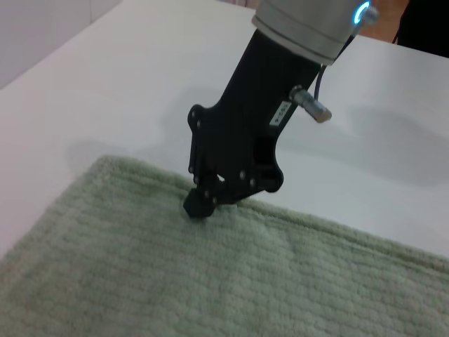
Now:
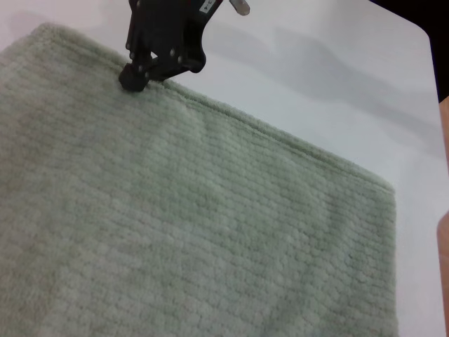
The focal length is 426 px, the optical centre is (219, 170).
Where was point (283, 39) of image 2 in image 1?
[359, 119]
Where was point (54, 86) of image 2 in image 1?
[116, 228]
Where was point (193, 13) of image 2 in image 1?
[262, 130]
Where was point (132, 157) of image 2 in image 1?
[211, 308]
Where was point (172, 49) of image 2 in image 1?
[242, 171]
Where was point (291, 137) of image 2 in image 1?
[401, 247]
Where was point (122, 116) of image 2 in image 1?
[193, 252]
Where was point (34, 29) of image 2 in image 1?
[92, 165]
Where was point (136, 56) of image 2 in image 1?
[201, 180]
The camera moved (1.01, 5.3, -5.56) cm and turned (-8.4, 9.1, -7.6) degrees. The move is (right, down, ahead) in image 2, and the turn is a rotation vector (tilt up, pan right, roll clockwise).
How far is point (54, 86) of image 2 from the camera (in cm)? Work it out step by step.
Match in image 1: (116, 228)
Lens distortion: small
Corrected for the turn = (116, 228) rotated by (8.4, -9.1, 7.6) degrees = (39, 147)
Disparity in y = 147 - 86 = 61 px
Pixels from centre = 147 - 170 = -23 px
Depth = (focal length × move down - pixels from centre × move ahead) / disparity = (426 × 5.3 - (-23) × (-5.56)) / 61 = (2257.8 - 127.88) / 61 = 2129.92 / 61 = 34.9 cm
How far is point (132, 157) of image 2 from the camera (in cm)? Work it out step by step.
Match in image 1: (211, 308)
Lens distortion: small
Corrected for the turn = (211, 308) rotated by (8.4, -9.1, 7.6) degrees = (130, 237)
Disparity in y = 237 - 157 = 80 px
Pixels from centre = 237 - 170 = 67 px
Depth = (focal length × move down - pixels from centre × move ahead) / disparity = (426 × 5.3 - 67 × (-5.56)) / 80 = (2257.8 - (-372.52)) / 80 = 2630.32 / 80 = 32.9 cm
